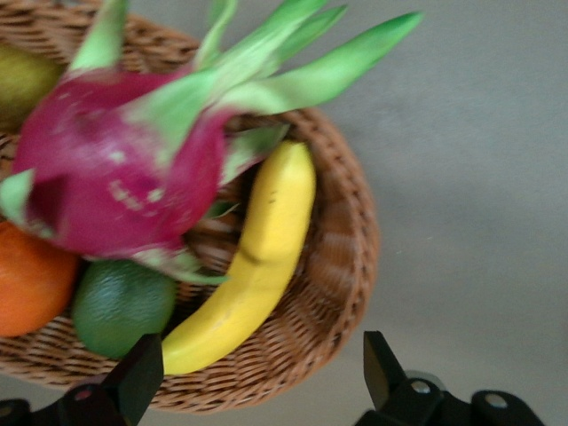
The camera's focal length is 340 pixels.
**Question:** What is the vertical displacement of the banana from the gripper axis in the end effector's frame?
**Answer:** Up: 1.7 centimetres.

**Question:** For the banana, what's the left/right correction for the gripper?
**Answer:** Left: 0.4 centimetres.

